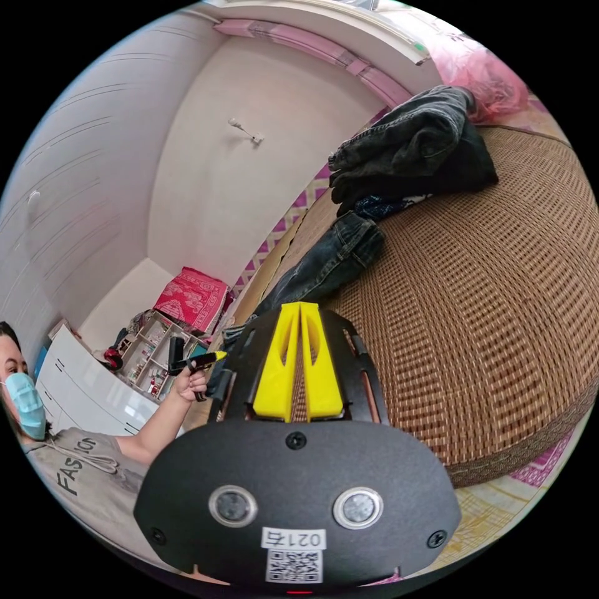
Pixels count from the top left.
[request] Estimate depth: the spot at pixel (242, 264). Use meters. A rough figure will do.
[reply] Somewhere near 3.3 metres.
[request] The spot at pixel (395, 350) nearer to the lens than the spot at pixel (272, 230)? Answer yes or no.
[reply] Yes
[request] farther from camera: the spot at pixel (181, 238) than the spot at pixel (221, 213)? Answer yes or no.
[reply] Yes
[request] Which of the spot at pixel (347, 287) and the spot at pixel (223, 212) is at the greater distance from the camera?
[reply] The farther one is the spot at pixel (223, 212).
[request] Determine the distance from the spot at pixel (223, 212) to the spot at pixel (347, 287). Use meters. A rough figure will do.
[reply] Straight line: 2.9 metres.
